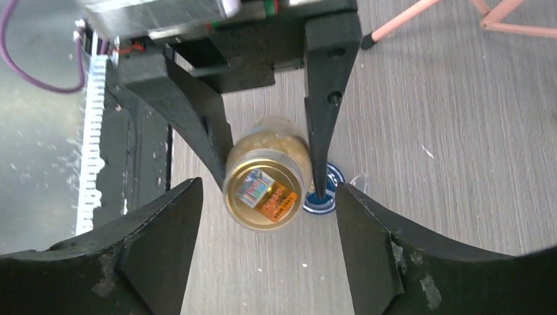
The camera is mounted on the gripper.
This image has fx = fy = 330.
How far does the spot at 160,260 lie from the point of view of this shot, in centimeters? ~10 centimeters
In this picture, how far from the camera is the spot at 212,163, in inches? ~8 inches
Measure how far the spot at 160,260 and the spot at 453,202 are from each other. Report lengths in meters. ~0.46 meters
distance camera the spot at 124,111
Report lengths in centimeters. ~48 centimeters
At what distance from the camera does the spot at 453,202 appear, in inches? ~18 inches
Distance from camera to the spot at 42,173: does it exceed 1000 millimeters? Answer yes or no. no
